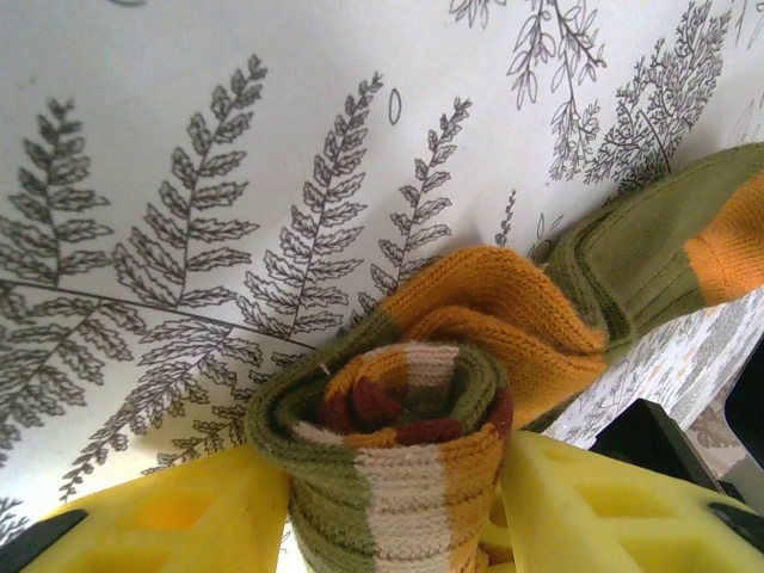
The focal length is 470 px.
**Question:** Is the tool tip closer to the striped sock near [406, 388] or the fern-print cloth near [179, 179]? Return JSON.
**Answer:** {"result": "striped sock"}

